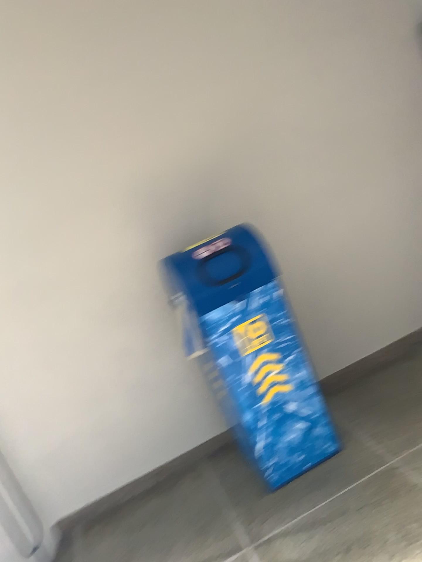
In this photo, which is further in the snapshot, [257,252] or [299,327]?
[299,327]

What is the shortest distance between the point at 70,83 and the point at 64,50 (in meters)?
0.14

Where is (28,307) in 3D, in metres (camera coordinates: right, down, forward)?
(-0.83, 0.13, 2.13)

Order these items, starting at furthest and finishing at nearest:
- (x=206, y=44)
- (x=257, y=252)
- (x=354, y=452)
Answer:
(x=206, y=44), (x=354, y=452), (x=257, y=252)

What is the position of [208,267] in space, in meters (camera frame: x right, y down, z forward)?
(-0.01, -0.05, 1.84)

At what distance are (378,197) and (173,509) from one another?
1888 millimetres

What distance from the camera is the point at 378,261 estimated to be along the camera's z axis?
2604 millimetres

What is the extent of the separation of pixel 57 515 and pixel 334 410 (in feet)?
4.76

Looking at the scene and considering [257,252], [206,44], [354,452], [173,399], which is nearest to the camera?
[257,252]

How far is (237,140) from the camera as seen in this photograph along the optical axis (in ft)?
7.54

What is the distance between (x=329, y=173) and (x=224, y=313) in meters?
1.08

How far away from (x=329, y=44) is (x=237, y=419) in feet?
6.15

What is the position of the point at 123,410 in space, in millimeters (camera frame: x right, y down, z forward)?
(-436, 645, 2311)

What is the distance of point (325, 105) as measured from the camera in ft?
7.86

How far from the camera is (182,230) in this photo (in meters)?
2.28

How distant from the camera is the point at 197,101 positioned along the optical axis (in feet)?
7.27

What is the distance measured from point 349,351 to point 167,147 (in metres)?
1.47

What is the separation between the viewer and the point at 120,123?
84.1 inches

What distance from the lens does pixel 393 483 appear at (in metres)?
1.80

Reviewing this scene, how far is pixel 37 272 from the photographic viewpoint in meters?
2.12

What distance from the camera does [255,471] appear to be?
2158mm

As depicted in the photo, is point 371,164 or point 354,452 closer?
point 354,452

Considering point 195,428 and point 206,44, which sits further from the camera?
point 195,428
